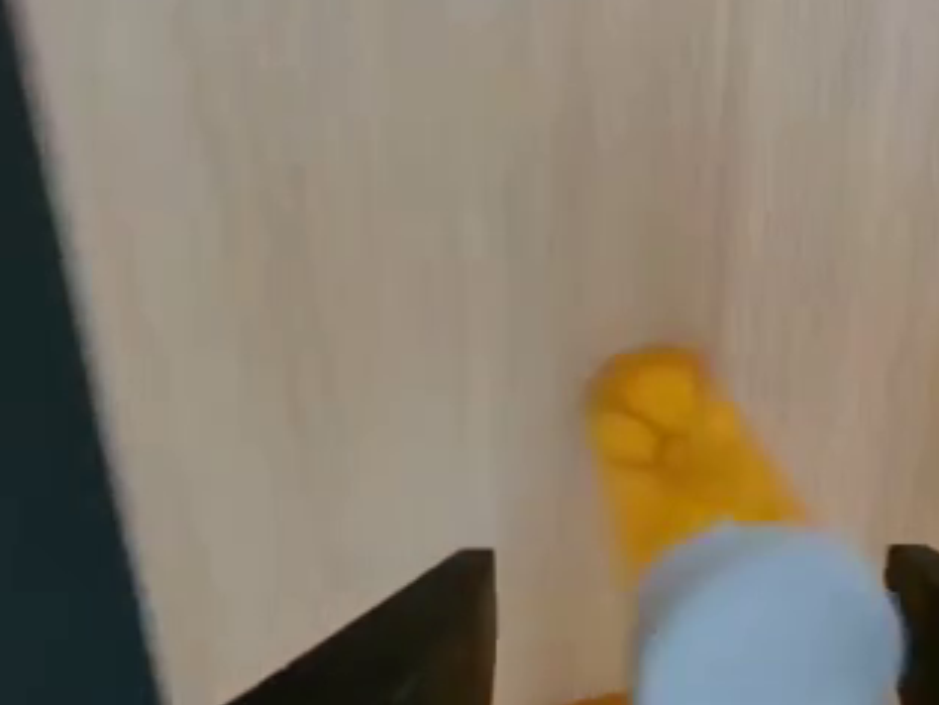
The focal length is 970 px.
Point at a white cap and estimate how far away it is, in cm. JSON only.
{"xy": [765, 664], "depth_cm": 8.8}
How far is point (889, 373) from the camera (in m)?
0.15
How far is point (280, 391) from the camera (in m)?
0.14
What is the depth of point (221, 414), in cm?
13.8
